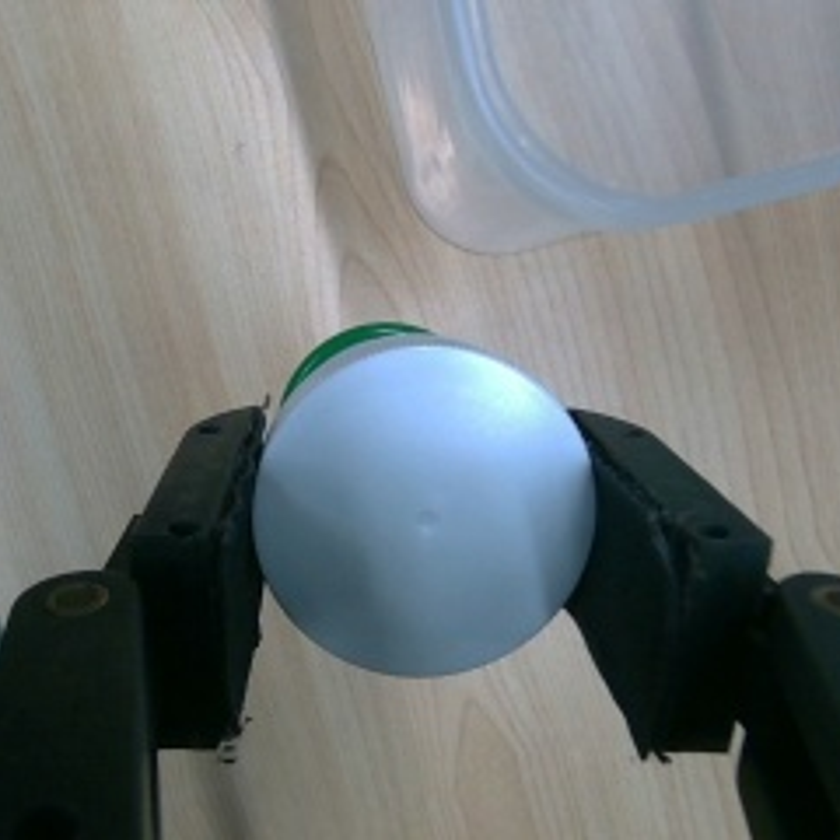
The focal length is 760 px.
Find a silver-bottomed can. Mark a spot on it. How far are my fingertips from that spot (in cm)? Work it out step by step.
Where the fingertips would meet: pixel (405, 463), depth ≈ 11.2 cm
Silver-bottomed can: pixel (418, 526), depth ≈ 8.7 cm
Ahead = object depth - fingertip depth = 8.7 - 11.2 = -2.5 cm
Right of the fingertips ≈ -0.1 cm
Down from the fingertips ≈ 0.6 cm
Distance = sqrt(ahead^2 + right^2 + down^2) = sqrt((-2.5)^2 + (-0.1)^2 + 0.6^2) = 2.6 cm
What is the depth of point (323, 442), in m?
0.086
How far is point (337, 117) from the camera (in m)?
0.226
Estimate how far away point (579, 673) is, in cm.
25.0
